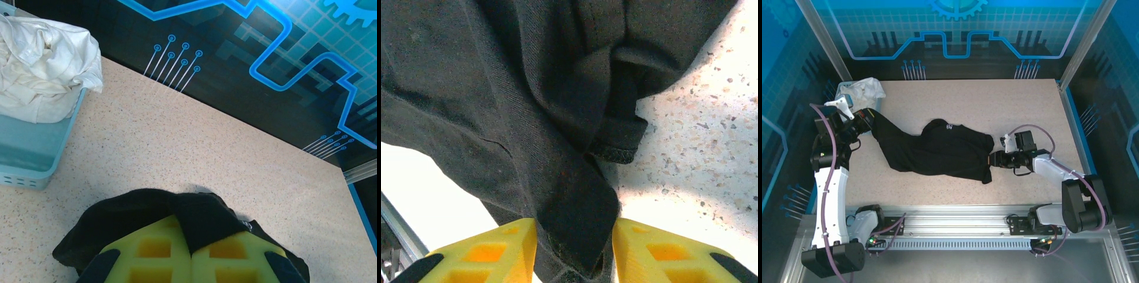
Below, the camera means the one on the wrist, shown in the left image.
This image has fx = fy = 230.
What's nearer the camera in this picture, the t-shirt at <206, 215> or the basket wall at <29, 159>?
The t-shirt sits closer.

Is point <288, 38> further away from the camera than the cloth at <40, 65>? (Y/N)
Y

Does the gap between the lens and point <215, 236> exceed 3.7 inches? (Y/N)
N

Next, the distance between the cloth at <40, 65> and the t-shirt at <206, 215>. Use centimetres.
It's about 41.1 centimetres.

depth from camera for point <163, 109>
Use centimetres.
56.9 centimetres, roughly.

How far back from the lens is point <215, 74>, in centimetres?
59.5 centimetres.

